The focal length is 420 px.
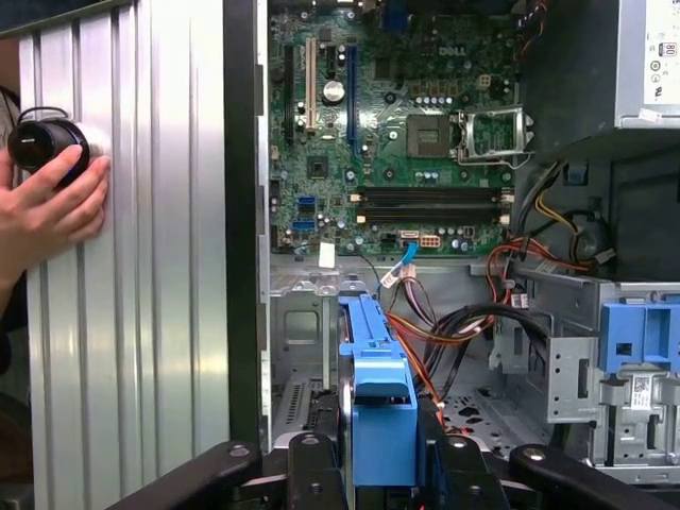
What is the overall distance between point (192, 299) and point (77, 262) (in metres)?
0.129

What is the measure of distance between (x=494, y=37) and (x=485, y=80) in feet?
0.157

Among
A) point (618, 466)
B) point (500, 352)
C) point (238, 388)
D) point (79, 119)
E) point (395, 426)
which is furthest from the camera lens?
point (79, 119)

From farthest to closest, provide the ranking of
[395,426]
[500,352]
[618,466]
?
[500,352] → [618,466] → [395,426]

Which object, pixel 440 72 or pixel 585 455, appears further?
pixel 440 72

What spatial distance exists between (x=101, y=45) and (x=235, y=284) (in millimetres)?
337

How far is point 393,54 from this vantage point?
16.42 inches

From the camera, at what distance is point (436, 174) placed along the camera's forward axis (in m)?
0.419

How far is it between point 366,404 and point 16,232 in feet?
1.338

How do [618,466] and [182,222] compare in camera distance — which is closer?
[618,466]

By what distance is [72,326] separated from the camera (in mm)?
447

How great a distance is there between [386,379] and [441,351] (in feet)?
0.905

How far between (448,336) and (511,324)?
6.1 cm

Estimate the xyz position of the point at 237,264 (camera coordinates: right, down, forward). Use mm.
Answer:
(-66, 2, 269)

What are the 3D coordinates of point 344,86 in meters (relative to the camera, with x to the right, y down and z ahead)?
(0.005, -0.173, 0.418)

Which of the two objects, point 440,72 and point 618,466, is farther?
point 440,72

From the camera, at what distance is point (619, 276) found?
421 mm

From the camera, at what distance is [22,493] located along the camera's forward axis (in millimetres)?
605

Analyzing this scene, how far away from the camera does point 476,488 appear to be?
3.38 inches

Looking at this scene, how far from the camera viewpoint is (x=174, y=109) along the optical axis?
434 millimetres

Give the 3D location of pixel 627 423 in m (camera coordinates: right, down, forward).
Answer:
(0.205, 0.116, 0.296)

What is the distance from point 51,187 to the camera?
0.389 m

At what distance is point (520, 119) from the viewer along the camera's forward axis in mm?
400
